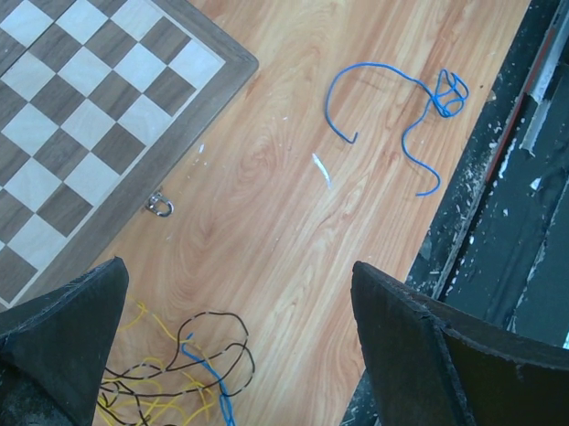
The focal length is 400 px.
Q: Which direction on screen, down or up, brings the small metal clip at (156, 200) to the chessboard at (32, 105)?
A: up
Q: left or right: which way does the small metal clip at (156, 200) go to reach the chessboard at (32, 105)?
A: left
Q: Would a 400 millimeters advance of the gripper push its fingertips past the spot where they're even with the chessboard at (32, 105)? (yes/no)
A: yes
